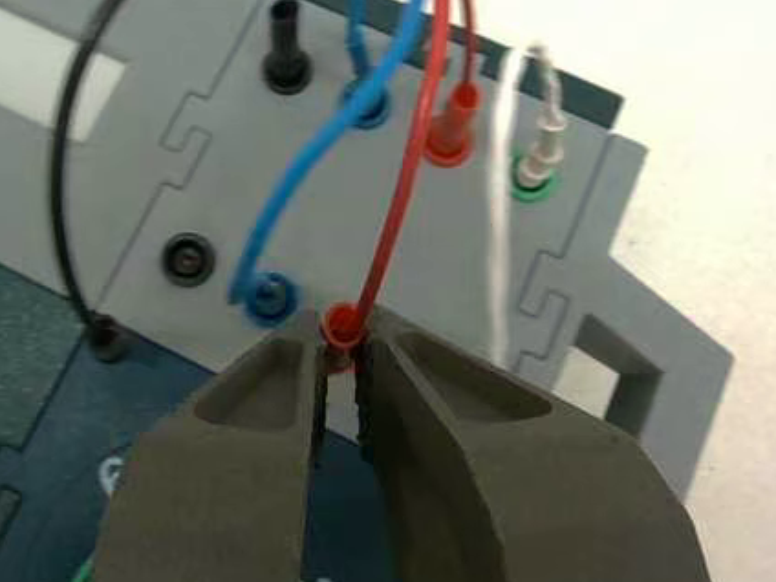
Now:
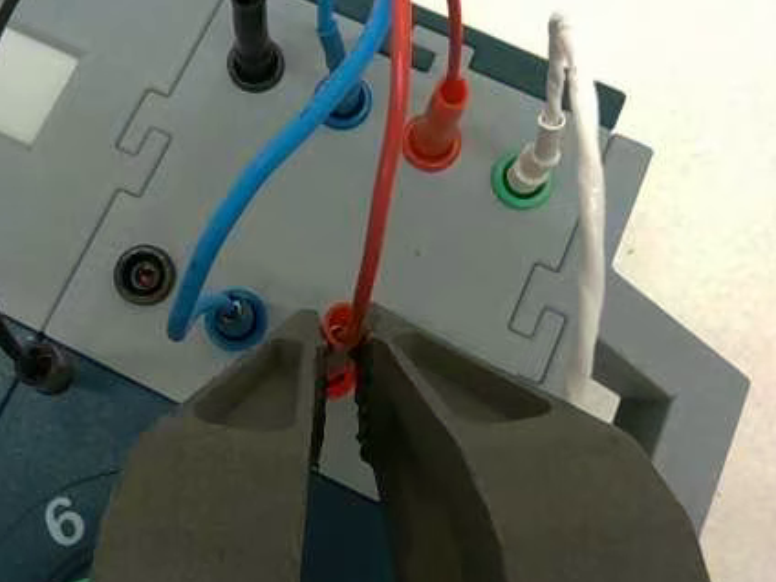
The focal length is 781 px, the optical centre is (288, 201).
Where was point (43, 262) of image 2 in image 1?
[96, 248]
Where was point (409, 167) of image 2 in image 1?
[427, 165]
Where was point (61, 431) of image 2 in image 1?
[114, 398]
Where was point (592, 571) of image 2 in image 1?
on the gripper
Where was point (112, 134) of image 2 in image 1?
[157, 133]
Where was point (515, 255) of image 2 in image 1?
[521, 243]
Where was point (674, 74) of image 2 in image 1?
[674, 76]
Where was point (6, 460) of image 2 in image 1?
[65, 424]
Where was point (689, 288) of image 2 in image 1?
[686, 277]
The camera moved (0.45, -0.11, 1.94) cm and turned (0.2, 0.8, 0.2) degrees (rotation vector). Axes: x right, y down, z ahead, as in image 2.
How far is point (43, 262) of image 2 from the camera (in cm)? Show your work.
Match in image 1: (96, 248)
Lens distortion: small
Corrected for the turn = (96, 248) rotated by (-0.2, -0.8, -0.2) degrees = (85, 252)
Parallax in x = 85 - 43 = 42 px
Pixels from centre = 85 - 288 = -203 px
Depth = (focal length * move right - pixels from centre * move ahead) / parallax = (781 * 0.45 - (-203) * 1.94) / 42 = (351.45 - (-393.82)) / 42 = 745.27 / 42 = 17.7 cm
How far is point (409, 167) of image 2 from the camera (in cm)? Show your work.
Match in image 1: (427, 165)
Lens distortion: small
Corrected for the turn = (427, 165) rotated by (-0.2, -0.8, -0.2) degrees = (416, 167)
Parallax in x = 416 - 409 = 7 px, too small to triangulate
Estimated depth ≈ 17.9 cm
